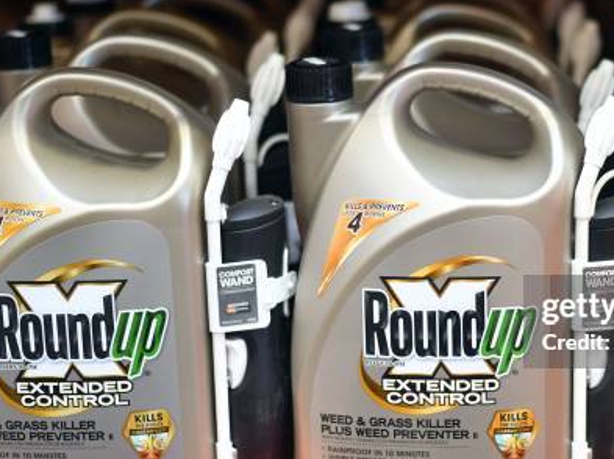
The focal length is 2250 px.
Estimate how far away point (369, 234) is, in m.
1.524
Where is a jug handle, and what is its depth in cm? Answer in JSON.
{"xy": [477, 88], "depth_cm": 154.6}
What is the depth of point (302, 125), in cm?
153.9
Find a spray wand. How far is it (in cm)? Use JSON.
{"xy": [583, 213], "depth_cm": 151.9}
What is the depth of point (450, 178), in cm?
152.5
